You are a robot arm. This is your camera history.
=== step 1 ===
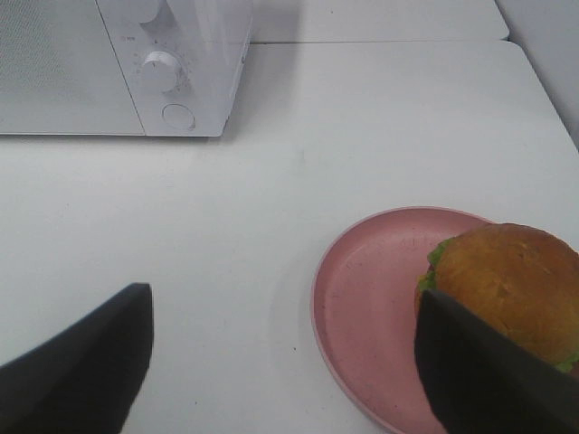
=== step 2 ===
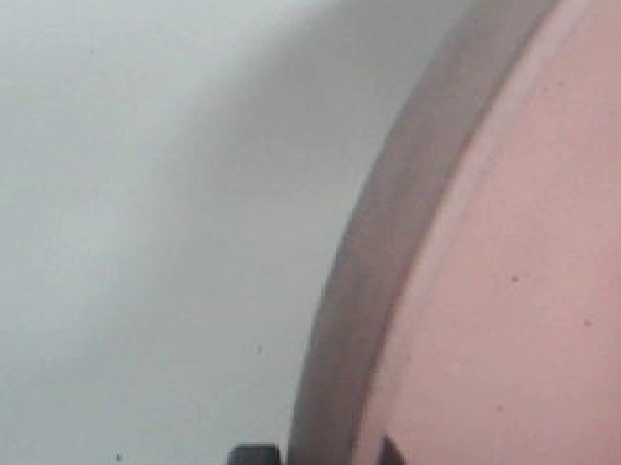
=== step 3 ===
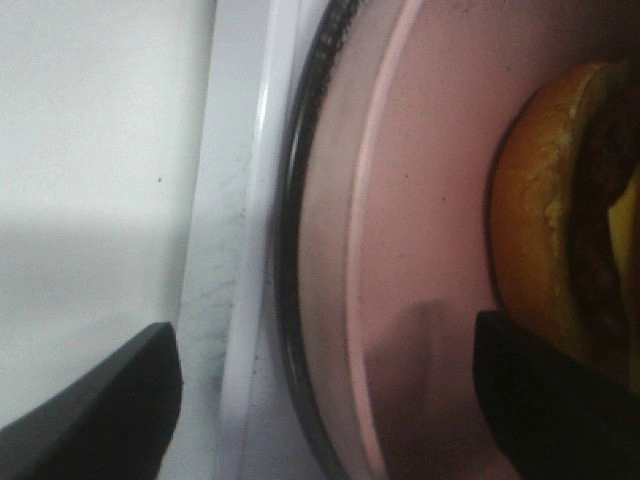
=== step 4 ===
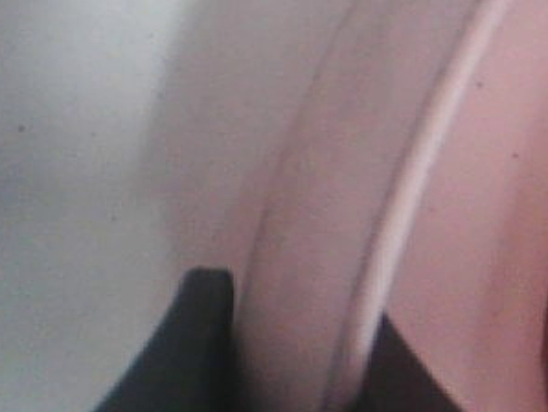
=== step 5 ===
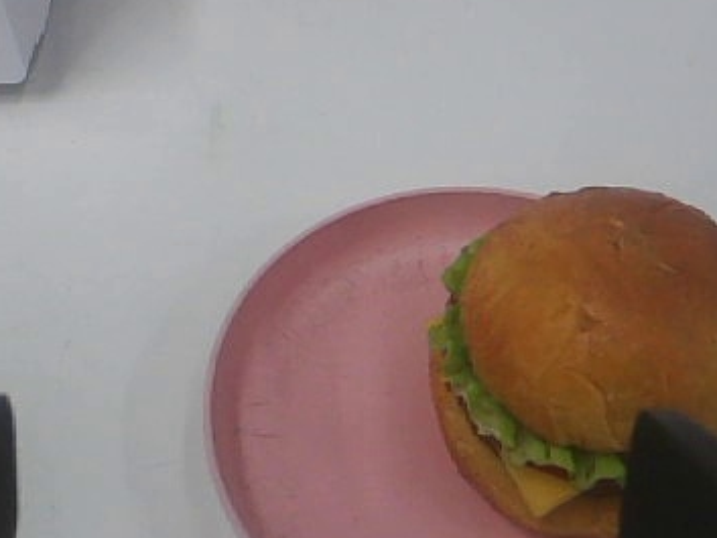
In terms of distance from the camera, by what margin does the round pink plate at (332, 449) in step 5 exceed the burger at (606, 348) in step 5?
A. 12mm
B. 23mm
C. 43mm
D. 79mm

D

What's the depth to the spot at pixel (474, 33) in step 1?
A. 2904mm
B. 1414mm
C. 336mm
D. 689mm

D

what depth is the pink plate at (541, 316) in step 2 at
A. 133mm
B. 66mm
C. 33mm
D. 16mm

A

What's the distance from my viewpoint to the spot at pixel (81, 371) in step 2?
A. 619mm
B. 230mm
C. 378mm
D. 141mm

B

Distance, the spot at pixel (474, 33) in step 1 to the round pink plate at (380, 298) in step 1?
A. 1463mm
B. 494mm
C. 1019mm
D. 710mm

B

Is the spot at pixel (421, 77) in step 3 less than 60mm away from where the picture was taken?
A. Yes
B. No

B

